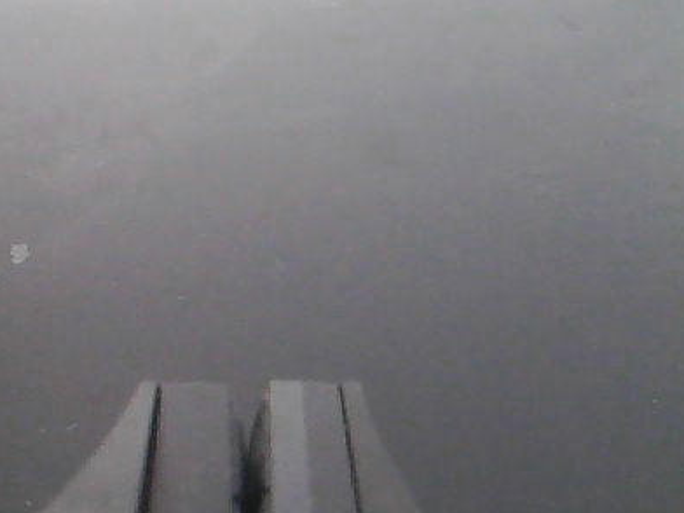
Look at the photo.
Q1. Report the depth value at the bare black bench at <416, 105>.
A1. 47.0 cm

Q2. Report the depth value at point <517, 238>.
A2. 37.1 cm

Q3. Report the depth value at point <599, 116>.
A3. 45.4 cm

